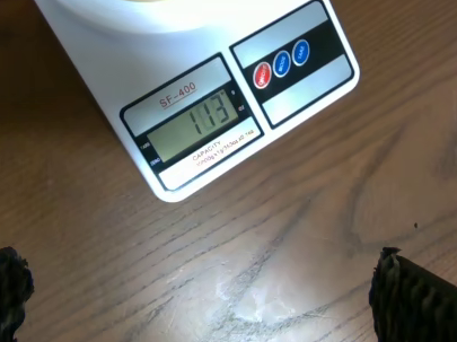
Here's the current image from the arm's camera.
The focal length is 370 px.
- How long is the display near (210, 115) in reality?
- 5.1 centimetres
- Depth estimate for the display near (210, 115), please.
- 21.2 centimetres
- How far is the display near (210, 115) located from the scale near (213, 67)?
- 2.8 centimetres
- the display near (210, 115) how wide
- 1.8 centimetres
